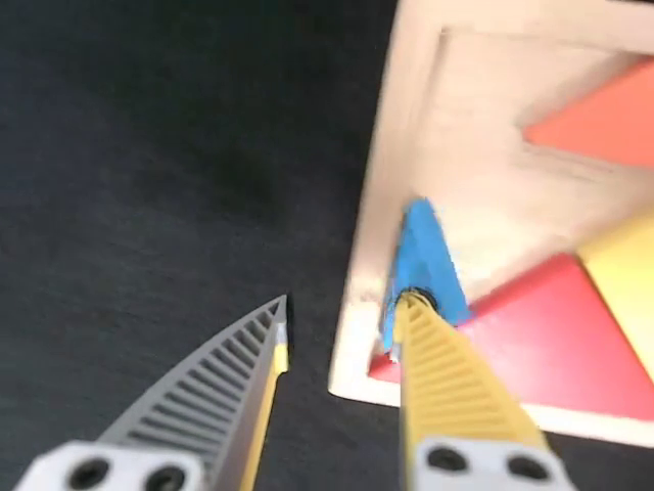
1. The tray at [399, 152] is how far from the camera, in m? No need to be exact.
0.12 m
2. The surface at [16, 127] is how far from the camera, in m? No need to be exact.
0.13 m
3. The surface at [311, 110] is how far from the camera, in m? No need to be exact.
0.12 m
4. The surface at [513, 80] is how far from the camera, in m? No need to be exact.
0.11 m
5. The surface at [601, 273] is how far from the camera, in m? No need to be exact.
0.13 m
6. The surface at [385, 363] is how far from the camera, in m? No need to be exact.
0.15 m
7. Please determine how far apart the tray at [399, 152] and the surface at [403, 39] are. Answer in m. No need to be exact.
0.03 m
